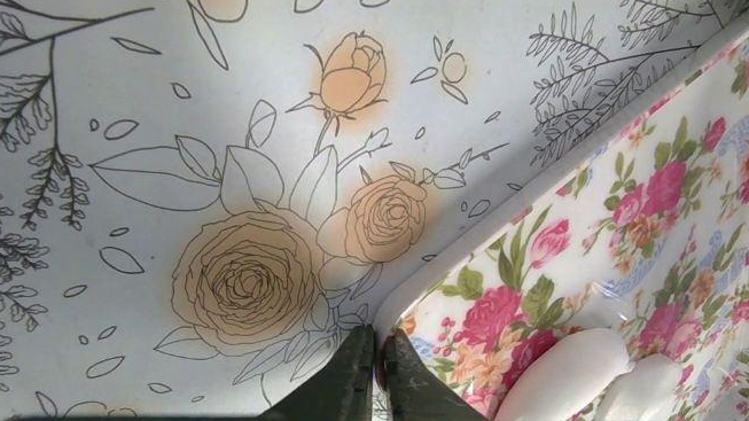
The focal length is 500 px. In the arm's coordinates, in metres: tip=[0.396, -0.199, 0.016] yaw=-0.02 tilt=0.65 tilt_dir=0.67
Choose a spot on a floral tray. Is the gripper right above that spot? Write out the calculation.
Floral tray: pixel (640, 252)
Where the gripper would land: (377, 336)
Error right in the picture ≈ 0.127 m
Error up in the picture ≈ -0.001 m
Picture right, in the arm's axes = (cos(yaw), sin(yaw)) = (cos(-0.02), sin(-0.02)) = (1.000, -0.020)
Picture up, in the arm's axes = (-sin(yaw), cos(yaw)) = (0.020, 1.000)
Move = error right × picture right + error up × picture up = 0.127 × (1.000, -0.020) + (-0.001) × (0.020, 1.000) = (0.127, -0.004) m
New position = tip + move = (0.396, -0.199) + (0.127, -0.004) = (0.523, -0.203) m
Length of the move = √(0.127² + (-0.004)²) = 0.127 m
Lined up (within 0.02 m)? 0.127 ≥ 0.02, so no
